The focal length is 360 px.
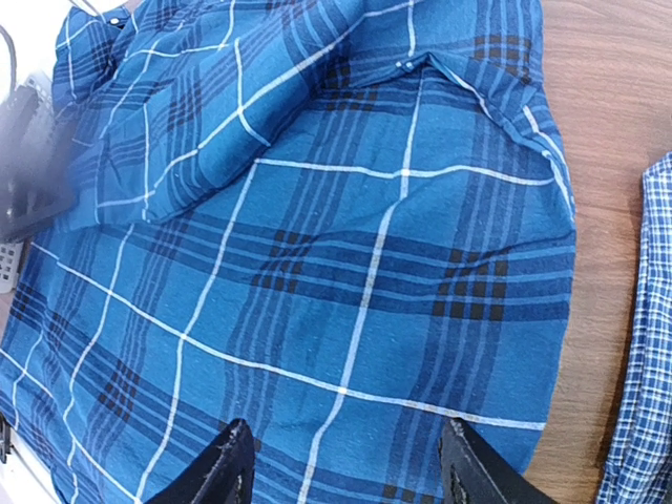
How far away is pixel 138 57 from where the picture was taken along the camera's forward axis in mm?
325

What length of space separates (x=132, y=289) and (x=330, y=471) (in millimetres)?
192

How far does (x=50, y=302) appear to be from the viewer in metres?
0.265

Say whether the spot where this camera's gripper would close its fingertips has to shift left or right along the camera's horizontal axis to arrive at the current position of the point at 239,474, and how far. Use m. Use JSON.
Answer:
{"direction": "left", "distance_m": 0.029}

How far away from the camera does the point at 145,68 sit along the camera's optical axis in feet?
1.058

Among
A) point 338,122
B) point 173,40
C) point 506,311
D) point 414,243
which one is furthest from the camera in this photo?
point 173,40

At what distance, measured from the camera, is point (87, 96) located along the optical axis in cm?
35.4

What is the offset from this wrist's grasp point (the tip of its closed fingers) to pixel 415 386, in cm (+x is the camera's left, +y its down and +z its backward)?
(-3.2, 0.7, -5.8)

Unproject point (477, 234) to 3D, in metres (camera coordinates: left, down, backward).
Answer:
(-0.067, -0.008, -0.167)

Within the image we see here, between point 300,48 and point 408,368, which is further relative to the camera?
point 300,48

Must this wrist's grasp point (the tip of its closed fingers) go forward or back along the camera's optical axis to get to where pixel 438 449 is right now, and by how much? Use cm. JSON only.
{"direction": "forward", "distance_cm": 3.9}

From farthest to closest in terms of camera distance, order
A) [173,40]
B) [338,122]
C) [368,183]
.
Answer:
[173,40], [338,122], [368,183]

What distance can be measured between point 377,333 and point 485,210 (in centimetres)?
8.2

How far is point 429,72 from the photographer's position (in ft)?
0.664

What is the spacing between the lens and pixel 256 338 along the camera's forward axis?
18.6 cm

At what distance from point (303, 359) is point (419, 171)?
0.386 feet

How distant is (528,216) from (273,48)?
184 mm

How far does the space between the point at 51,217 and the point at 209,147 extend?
0.563 ft

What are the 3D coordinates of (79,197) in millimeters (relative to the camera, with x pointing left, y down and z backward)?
(262, -52, -287)

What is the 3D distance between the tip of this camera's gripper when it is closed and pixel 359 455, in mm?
68

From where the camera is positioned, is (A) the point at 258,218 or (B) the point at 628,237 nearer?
(B) the point at 628,237

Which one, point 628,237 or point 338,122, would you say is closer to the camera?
point 628,237

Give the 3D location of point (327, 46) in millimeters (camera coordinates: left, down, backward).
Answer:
(9, -130, -204)

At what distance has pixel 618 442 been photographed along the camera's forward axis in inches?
4.37

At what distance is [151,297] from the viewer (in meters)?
0.226

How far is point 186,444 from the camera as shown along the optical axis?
0.607ft

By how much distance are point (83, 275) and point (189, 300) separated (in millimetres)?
143
